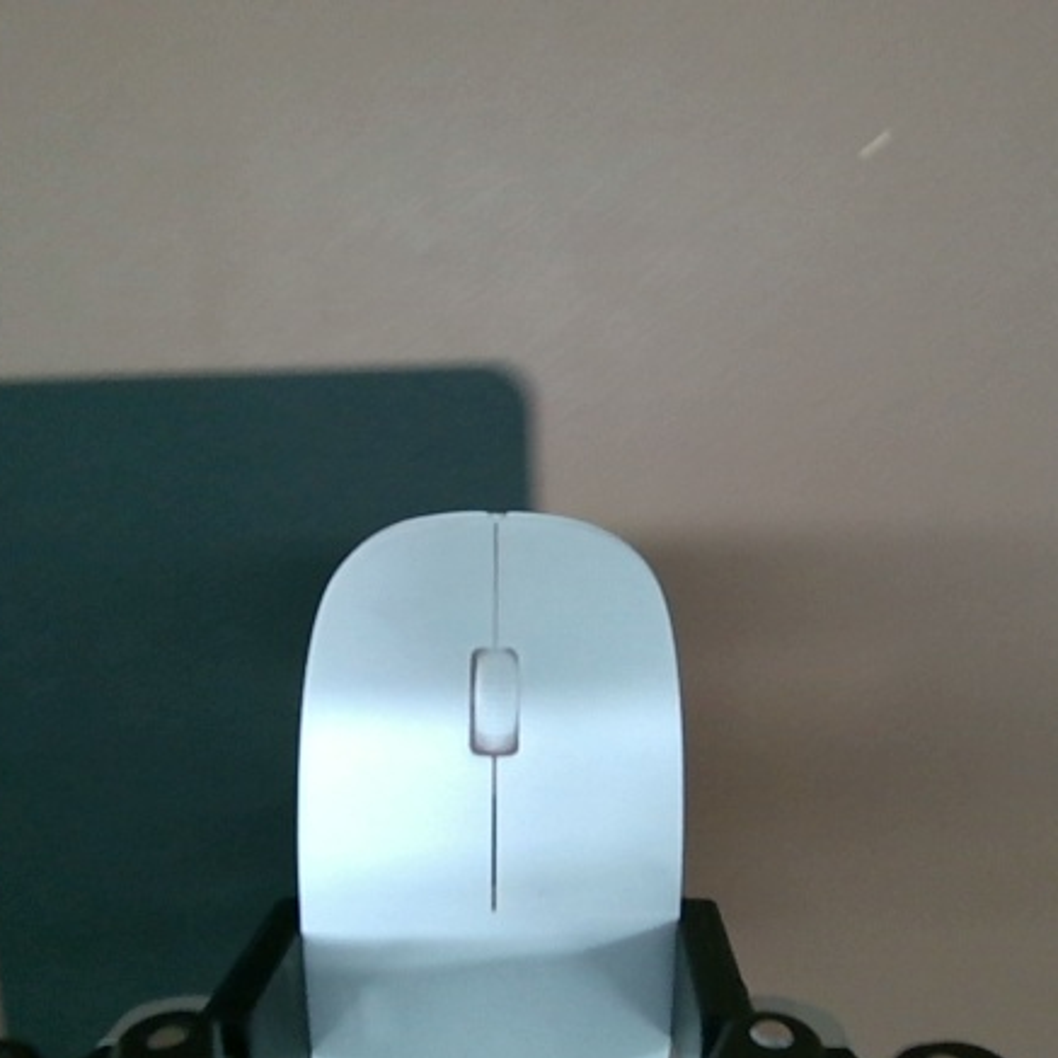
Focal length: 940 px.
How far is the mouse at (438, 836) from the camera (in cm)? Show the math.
Actual size ~ 5.4 cm
Opposite edges: (299, 836), (681, 836)
Size in pixels = 681 - 299 = 382 px
Distance = focal length * actual size / size in pixels = 940 * 5.4 / 382 = 13.3 cm
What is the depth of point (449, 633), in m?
0.133
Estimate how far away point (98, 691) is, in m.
0.261
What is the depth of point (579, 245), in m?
0.241
